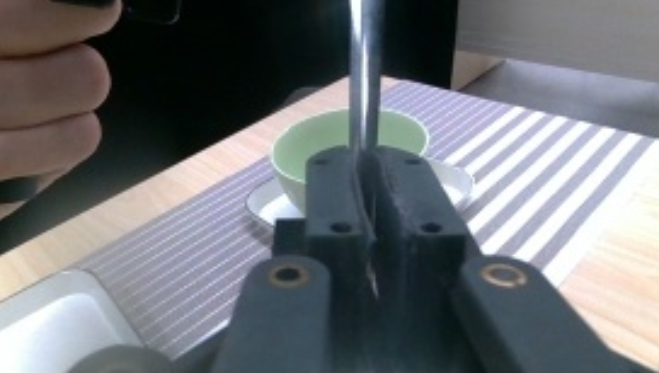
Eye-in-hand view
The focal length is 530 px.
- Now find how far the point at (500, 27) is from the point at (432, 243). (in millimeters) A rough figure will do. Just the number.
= 1787
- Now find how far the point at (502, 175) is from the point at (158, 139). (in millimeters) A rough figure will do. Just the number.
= 774
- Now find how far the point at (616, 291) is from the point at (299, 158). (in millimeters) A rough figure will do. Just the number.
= 244
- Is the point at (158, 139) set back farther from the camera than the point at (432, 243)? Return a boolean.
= true
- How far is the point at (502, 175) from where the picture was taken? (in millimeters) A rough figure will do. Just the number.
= 459
